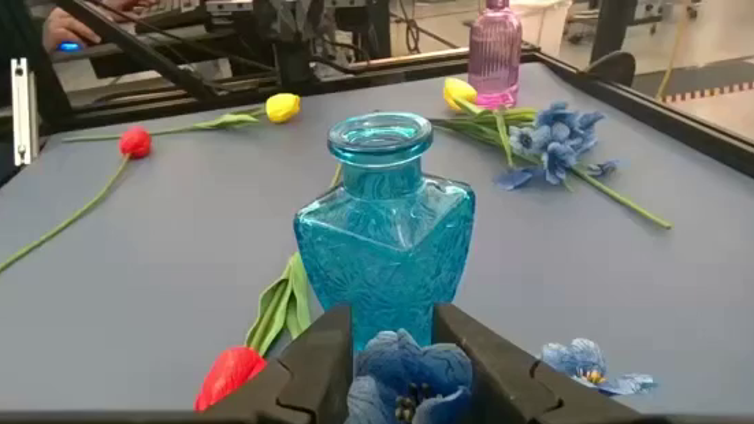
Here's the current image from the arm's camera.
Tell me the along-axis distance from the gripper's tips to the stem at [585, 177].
29.4 cm

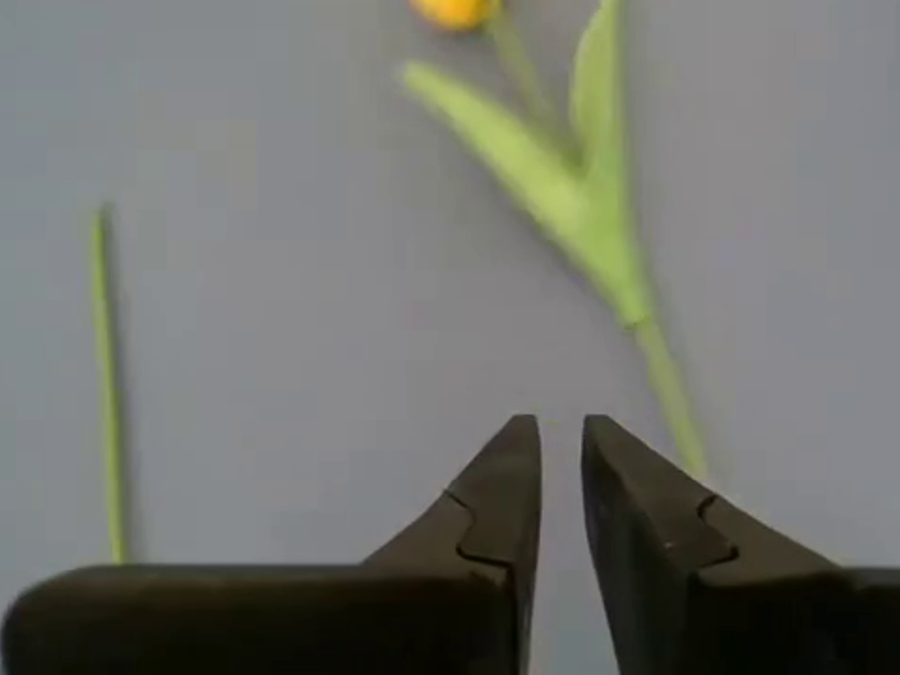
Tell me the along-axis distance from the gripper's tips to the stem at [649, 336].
9.0 cm

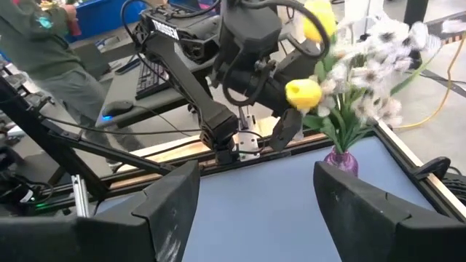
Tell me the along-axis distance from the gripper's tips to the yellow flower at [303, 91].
17.0 cm

